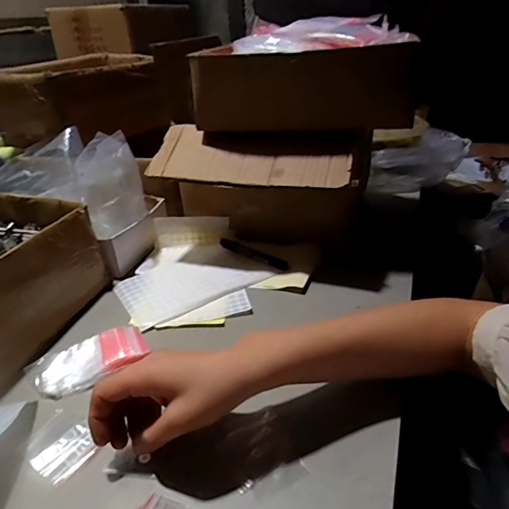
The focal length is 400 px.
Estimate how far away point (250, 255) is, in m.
0.637
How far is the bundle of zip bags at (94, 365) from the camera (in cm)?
44.8
